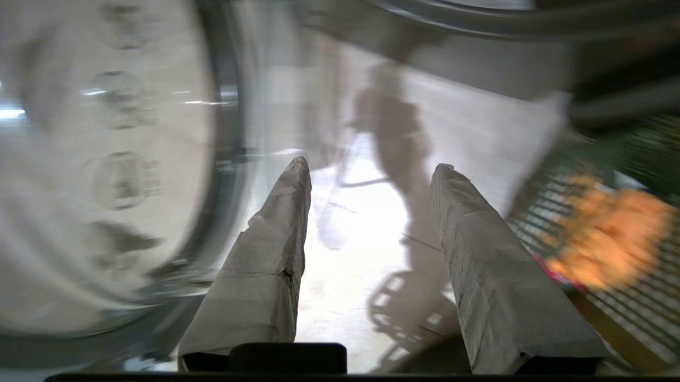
(1) Estimate how far from the lens pixel <676, 92> is. I need it in mm. Reply in plain English.
Solution: Measured from the camera, pixel <676, 92> is 476 mm away.
